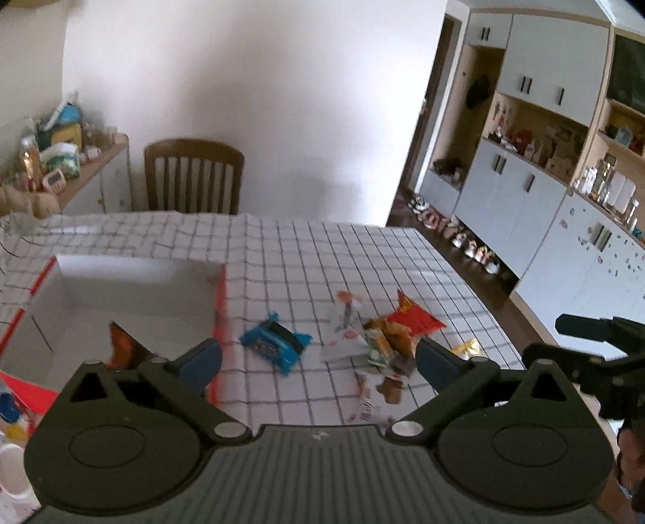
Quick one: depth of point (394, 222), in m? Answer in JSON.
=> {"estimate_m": 2.680}
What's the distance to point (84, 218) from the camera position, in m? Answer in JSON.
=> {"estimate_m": 0.551}
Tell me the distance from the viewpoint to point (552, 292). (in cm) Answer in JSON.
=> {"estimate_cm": 161.4}
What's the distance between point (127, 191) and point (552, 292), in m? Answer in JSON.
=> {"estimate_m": 2.539}
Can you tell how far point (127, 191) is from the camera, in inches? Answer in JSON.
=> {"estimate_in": 42.0}
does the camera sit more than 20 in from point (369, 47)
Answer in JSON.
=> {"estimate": true}
